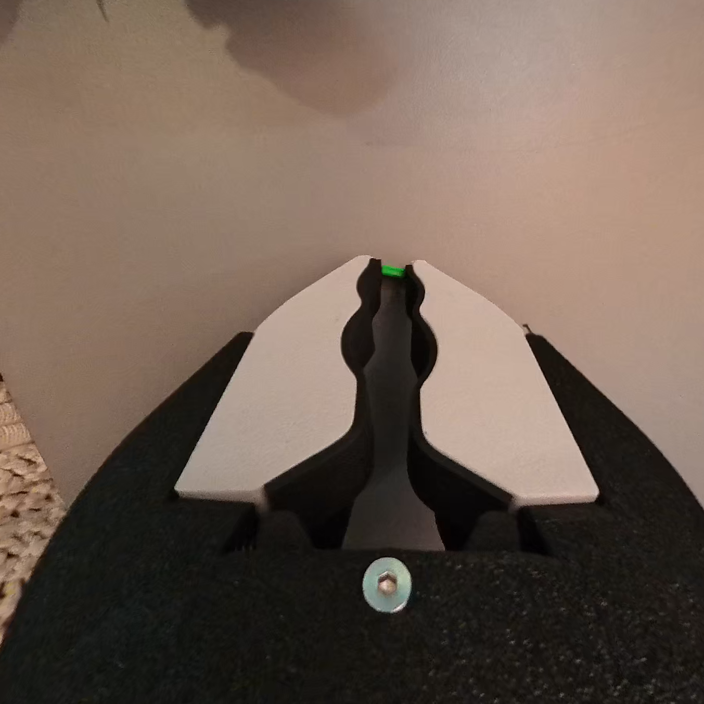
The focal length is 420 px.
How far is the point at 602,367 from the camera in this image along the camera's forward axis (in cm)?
14.2

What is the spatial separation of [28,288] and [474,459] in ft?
0.528

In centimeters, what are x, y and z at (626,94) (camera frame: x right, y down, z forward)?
(9.7, -9.0, 12.8)

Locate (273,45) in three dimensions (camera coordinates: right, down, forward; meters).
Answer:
(-0.027, -0.107, 0.136)

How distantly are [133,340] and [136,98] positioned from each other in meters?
0.084

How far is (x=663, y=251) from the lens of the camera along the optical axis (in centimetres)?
13.4

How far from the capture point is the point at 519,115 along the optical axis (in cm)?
13.2

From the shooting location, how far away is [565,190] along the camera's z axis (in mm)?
134

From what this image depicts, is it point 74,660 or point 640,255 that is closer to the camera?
point 74,660

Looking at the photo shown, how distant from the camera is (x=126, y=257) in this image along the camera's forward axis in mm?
151

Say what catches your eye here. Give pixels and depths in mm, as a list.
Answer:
- tiny green brick (392, 271): 138 mm

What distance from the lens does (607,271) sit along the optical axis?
0.137 metres

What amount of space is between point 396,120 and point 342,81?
2.3cm

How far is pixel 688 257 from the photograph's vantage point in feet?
0.439

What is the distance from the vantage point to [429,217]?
0.459 ft

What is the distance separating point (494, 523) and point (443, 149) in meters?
0.122
